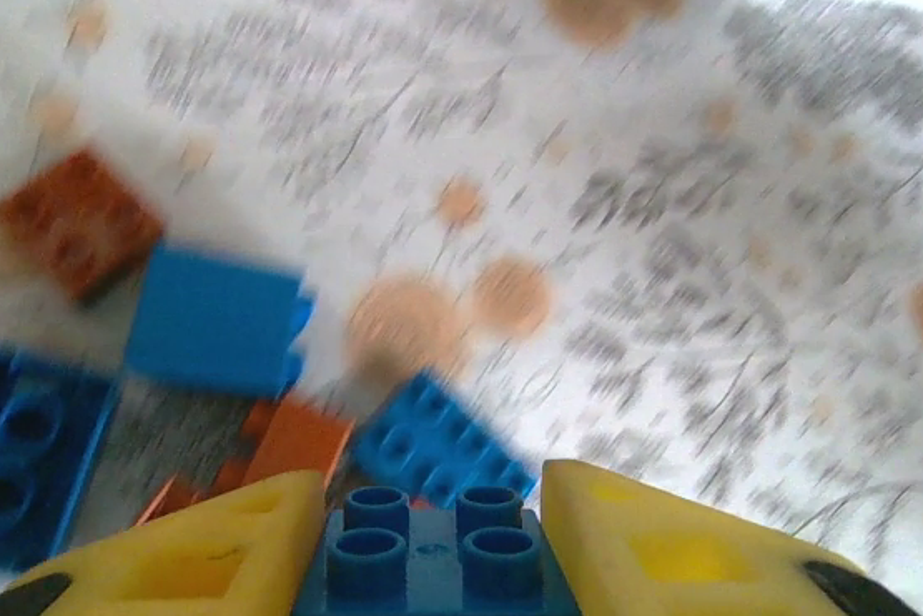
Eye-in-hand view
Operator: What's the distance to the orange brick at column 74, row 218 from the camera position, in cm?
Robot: Approximately 16.9 centimetres
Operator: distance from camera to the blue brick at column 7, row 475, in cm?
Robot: Approximately 14.7 centimetres
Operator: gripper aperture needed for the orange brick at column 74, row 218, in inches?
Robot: Approximately 1.3 inches
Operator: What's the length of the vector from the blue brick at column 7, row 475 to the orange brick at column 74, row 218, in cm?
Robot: Approximately 6.4 centimetres
